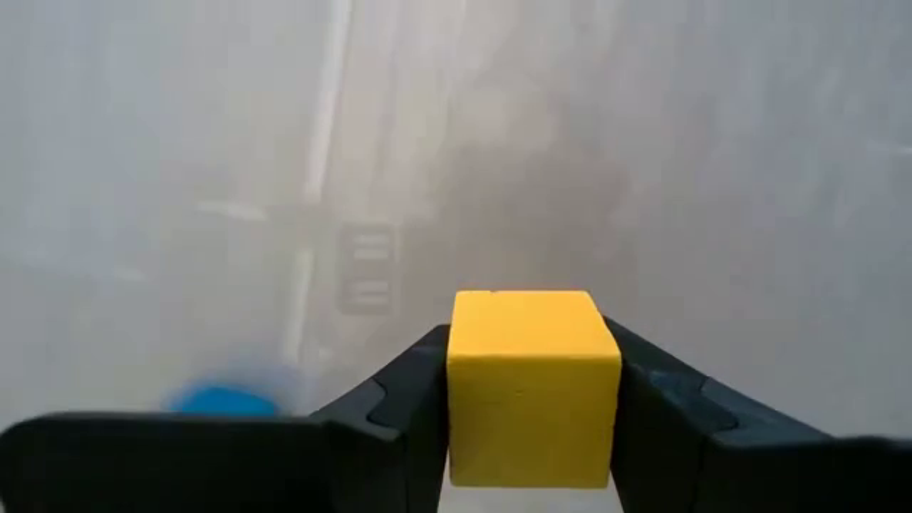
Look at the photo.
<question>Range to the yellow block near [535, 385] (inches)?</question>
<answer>3.0</answer>
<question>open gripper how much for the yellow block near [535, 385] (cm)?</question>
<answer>2.8</answer>
